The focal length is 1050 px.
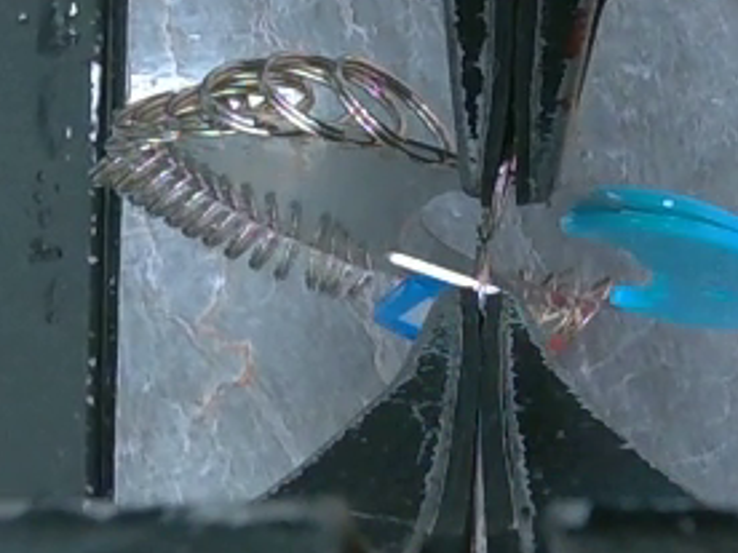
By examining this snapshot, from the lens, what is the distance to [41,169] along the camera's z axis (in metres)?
0.348

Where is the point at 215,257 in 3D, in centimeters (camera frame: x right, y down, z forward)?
(-4.9, -0.7, 35.0)

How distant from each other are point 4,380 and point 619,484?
0.289m

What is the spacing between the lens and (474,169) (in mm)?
136

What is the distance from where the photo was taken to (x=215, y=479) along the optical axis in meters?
0.344

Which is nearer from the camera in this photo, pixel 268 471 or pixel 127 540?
pixel 127 540

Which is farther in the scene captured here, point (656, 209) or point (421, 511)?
point (656, 209)

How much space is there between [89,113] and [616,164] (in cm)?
17.9

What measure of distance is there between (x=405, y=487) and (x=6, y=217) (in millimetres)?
287

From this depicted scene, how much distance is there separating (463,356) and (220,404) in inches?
9.26

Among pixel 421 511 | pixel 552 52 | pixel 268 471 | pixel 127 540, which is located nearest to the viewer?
pixel 127 540

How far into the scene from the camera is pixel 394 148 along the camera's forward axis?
0.491ft

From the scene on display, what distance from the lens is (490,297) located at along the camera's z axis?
0.145 m

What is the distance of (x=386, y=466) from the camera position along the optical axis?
3.57 inches

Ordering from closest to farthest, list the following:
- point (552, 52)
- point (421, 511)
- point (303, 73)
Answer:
point (421, 511) < point (552, 52) < point (303, 73)

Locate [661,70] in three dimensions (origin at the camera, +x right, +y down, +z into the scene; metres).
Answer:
(0.106, -0.074, 0.366)

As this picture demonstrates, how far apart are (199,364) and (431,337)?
22.8 cm

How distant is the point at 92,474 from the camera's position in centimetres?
34.1

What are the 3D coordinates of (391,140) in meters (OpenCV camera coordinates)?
(0.003, -0.019, 0.148)

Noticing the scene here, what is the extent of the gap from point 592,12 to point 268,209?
0.222 ft

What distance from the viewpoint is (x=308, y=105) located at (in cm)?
15.0

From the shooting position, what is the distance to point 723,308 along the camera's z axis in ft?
0.594
